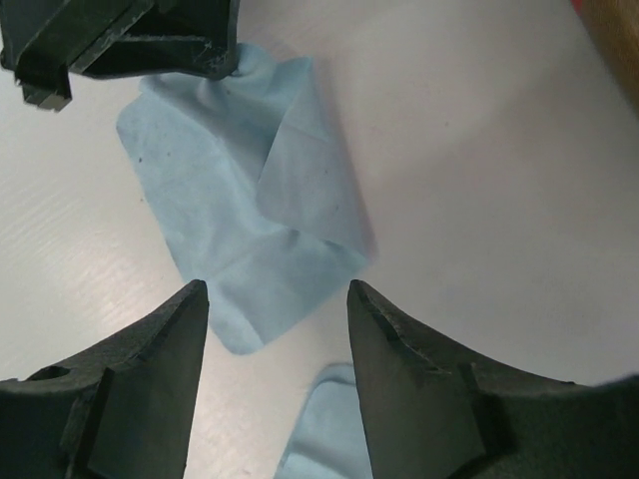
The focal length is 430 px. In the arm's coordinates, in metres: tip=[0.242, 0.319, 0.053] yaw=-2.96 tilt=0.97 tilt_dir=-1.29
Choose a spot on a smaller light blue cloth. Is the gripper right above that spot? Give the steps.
Smaller light blue cloth: pixel (326, 454)
Spot straight below the gripper: (292, 284)
Error right in the image ≈ 0.016 m
Error up in the image ≈ -0.074 m
Image right, in the arm's axes = (cos(yaw), sin(yaw)) = (cos(-2.96), sin(-2.96)) = (-0.984, -0.181)
Image up, in the arm's axes = (-sin(yaw), cos(yaw)) = (0.181, -0.984)
Move = error right * image right + error up * image up = 0.016 * (-0.984, -0.181) + (-0.074) * (0.181, -0.984) = (-0.029, 0.070) m
Target = tip + move = (0.242, 0.319) + (-0.029, 0.070) = (0.213, 0.389) m
Distance to move = sqrt((-0.029)^2 + 0.070^2) = 0.076 m
Lined up (within 0.02 m)? 0.076 >= 0.02, so no
